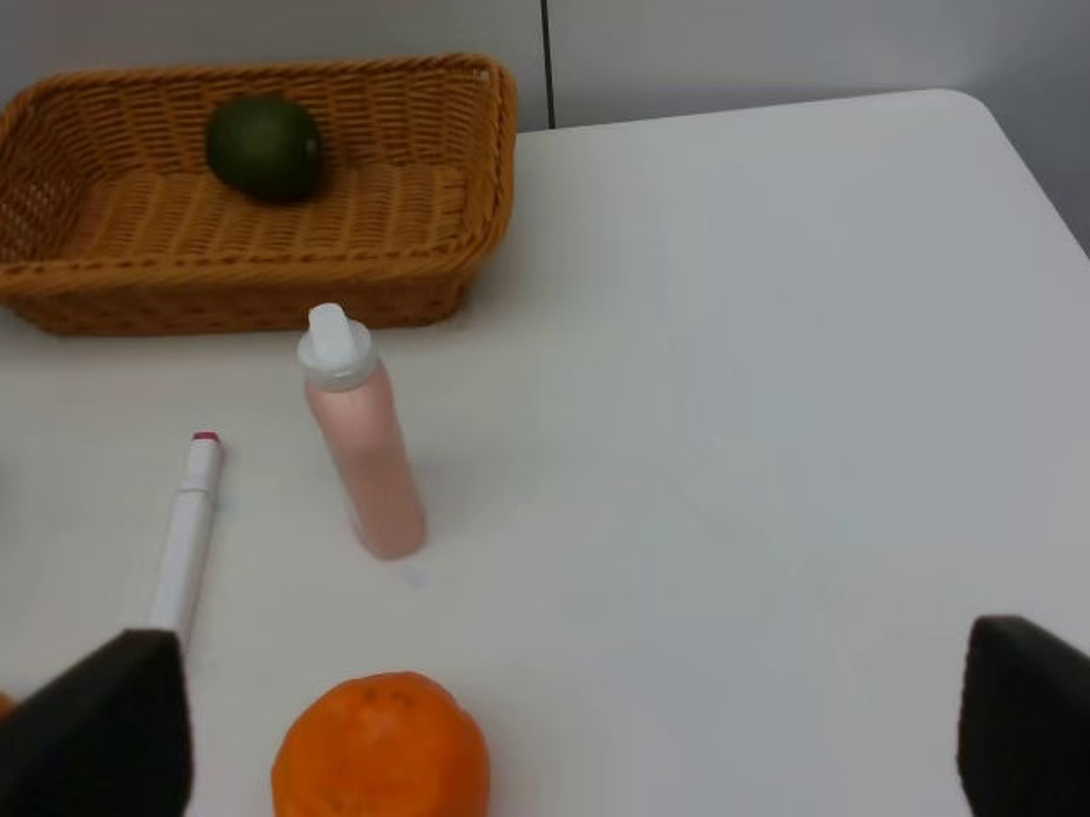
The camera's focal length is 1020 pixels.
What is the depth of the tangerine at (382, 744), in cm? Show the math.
Real size ≈ 6.9 cm
Edge pixels: (281, 744), (486, 744)
Apparent size = 486 - 281 = 205 px
Depth = focal length · real size / apparent size = 1020 · 6.9 / 205 = 34.3 cm
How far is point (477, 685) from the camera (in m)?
0.41
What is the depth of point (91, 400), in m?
0.53
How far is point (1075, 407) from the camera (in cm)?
48.4
